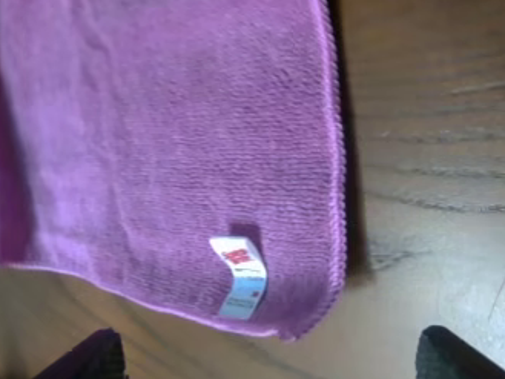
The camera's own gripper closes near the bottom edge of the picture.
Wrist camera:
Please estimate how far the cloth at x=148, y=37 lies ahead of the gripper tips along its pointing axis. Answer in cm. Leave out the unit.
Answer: 15.6
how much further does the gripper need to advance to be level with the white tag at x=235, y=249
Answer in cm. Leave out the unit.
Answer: 10.1
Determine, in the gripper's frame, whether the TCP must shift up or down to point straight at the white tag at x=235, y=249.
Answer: down
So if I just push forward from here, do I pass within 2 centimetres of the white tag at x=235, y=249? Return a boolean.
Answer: false
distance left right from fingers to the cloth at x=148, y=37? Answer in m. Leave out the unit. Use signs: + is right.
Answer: -0.052
